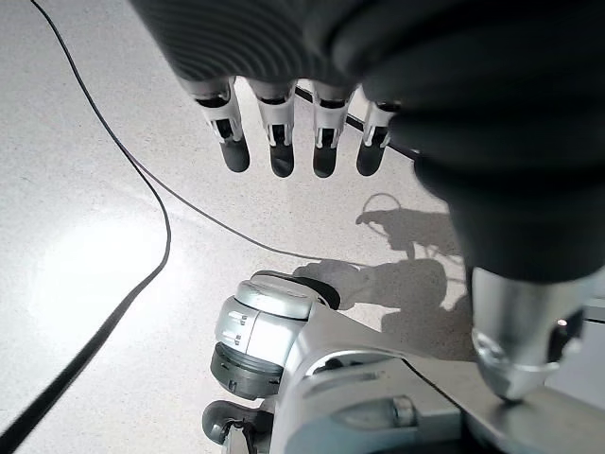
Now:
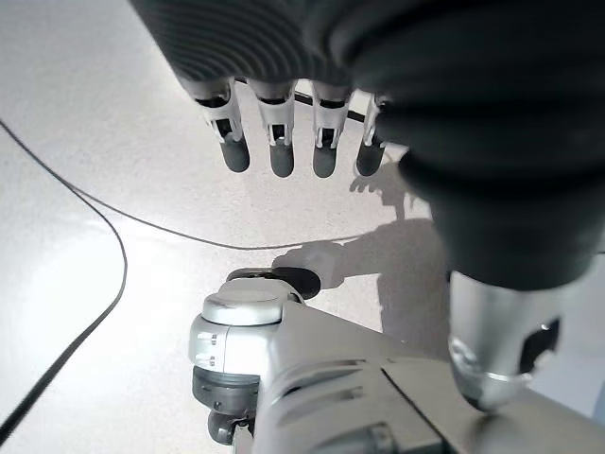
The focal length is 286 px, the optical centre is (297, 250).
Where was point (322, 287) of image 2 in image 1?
[341, 305]
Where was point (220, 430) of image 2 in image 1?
[215, 427]
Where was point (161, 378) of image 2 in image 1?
[168, 359]
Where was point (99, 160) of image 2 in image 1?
[163, 141]
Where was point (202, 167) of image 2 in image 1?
[254, 168]
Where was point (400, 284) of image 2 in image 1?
[416, 320]
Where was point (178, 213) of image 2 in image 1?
[222, 205]
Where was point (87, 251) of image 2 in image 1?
[131, 221]
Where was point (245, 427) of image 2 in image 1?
[240, 429]
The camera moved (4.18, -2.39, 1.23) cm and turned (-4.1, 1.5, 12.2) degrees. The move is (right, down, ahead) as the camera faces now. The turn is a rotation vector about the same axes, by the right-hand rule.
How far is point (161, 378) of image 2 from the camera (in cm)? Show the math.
Same point in image 1: (168, 359)
Lens distortion: small
Without the rotation = (168, 359) rotated by (4.1, -1.5, -12.2) degrees = (186, 362)
Disparity in x = 186 - 161 = 25 px
Pixels from centre = 186 - 297 = -111 px
Depth = (focal length * move right - pixels from centre * move ahead) / disparity = (286 * 4.18 - (-111) * 1.23) / 25 = (1195.48 - (-136.53)) / 25 = 1332.01 / 25 = 53.3 cm
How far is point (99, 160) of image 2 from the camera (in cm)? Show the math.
Same point in image 1: (163, 141)
Lens distortion: small
Without the rotation = (163, 141) rotated by (4.1, -1.5, -12.2) degrees = (127, 149)
Disparity in x = 127 - 99 = 28 px
Pixels from centre = 127 - 297 = -170 px
Depth = (focal length * move right - pixels from centre * move ahead) / disparity = (286 * 4.18 - (-170) * 1.23) / 28 = (1195.48 - (-209.1)) / 28 = 1404.58 / 28 = 50.2 cm
